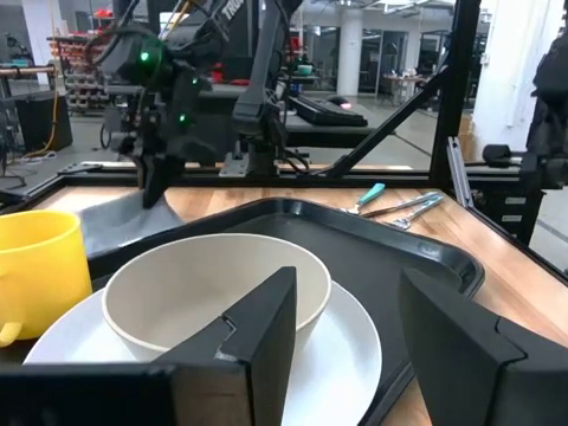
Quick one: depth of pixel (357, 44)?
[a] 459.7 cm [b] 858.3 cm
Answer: [a]
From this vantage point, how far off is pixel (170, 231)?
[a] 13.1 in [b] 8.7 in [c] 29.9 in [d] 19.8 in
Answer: [d]
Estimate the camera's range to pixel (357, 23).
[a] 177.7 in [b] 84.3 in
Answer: [a]
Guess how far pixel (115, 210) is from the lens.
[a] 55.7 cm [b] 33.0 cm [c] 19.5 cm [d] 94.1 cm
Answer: [a]
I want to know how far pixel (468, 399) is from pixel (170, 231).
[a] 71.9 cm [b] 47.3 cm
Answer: [b]
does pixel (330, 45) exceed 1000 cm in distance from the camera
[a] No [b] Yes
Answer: [a]
